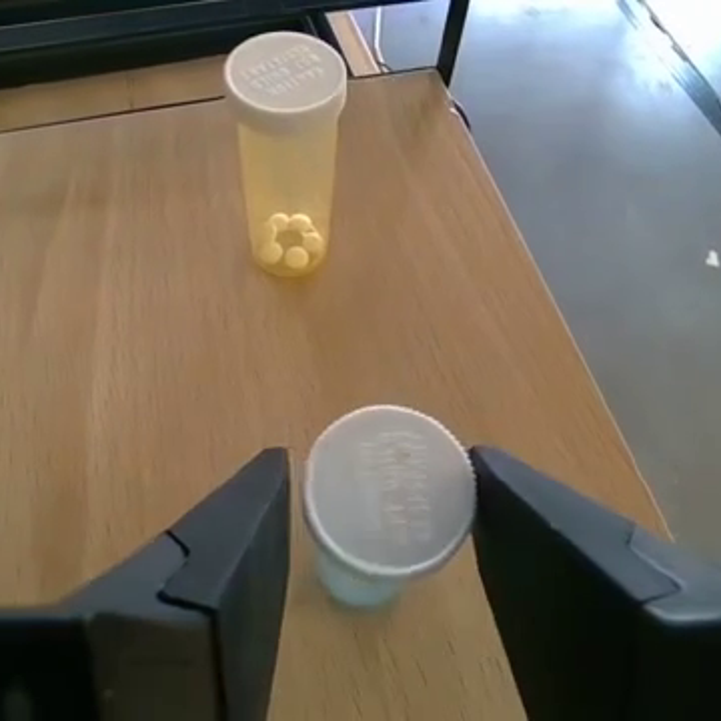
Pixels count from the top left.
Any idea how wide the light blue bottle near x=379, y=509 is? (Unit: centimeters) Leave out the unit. 2.6
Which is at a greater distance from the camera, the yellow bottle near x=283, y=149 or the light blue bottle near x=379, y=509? yellow bottle
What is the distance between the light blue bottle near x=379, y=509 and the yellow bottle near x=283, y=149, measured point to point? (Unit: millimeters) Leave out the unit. 88
